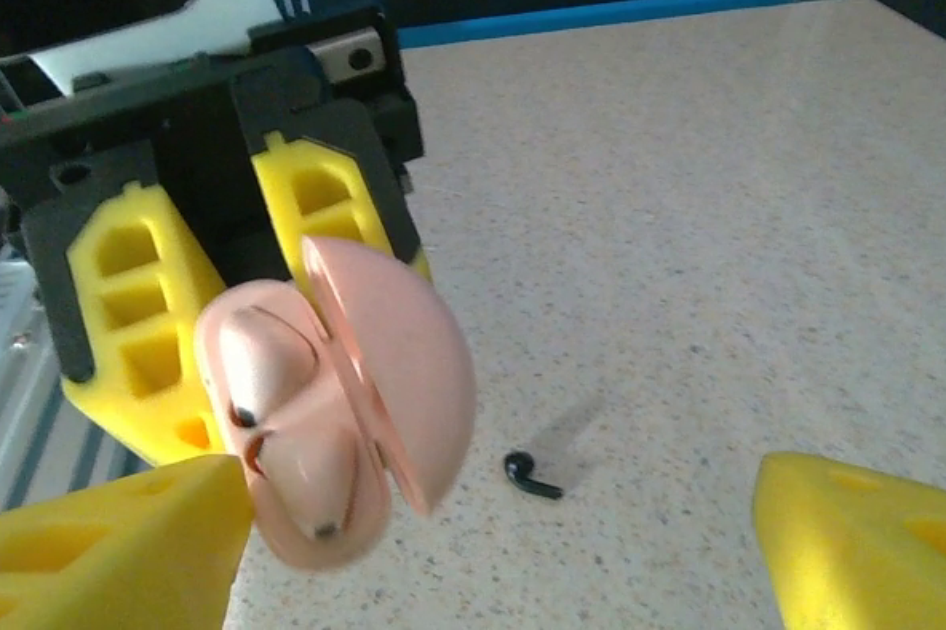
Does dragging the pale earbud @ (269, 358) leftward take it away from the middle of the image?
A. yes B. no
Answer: A. yes
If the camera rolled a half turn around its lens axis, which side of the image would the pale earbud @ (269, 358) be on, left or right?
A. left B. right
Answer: B. right
